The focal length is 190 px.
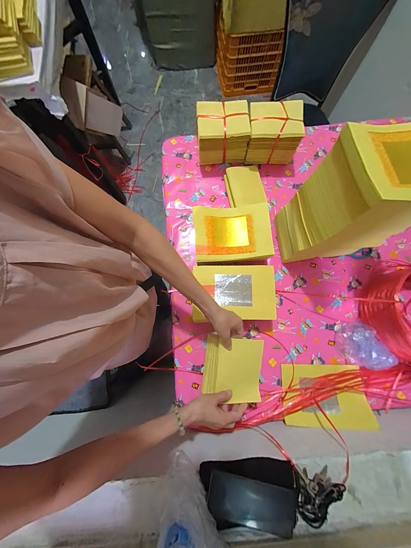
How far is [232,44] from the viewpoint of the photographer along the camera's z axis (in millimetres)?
1332

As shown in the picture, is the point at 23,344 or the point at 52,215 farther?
the point at 52,215

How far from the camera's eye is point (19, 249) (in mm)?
177

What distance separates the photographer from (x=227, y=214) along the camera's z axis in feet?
1.927

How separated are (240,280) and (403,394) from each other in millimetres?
573

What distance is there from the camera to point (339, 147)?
0.364 metres

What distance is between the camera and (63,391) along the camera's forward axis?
255mm

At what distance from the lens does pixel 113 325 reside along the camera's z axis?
0.280 m

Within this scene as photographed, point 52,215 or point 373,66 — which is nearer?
point 52,215

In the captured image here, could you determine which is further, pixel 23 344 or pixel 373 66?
pixel 373 66

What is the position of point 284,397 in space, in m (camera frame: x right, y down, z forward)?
(0.232, 0.360, 0.566)

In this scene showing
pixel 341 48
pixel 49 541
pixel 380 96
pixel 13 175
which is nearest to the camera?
pixel 13 175

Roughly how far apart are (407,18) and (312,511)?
1.622 m

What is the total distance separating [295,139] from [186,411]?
782mm

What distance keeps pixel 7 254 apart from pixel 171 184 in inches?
24.14

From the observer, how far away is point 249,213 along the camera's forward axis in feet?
1.911

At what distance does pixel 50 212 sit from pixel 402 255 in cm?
93.1

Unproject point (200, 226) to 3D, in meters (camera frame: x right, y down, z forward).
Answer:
(-0.013, -0.140, 0.564)

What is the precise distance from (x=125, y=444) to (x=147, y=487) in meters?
0.168

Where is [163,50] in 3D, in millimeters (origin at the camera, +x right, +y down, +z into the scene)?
(-349, -1851, 1605)

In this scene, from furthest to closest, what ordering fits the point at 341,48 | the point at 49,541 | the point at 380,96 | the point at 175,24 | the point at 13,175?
the point at 175,24 > the point at 380,96 > the point at 341,48 > the point at 49,541 > the point at 13,175

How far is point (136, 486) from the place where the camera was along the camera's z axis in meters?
0.415

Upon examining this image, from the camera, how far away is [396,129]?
0.360 meters
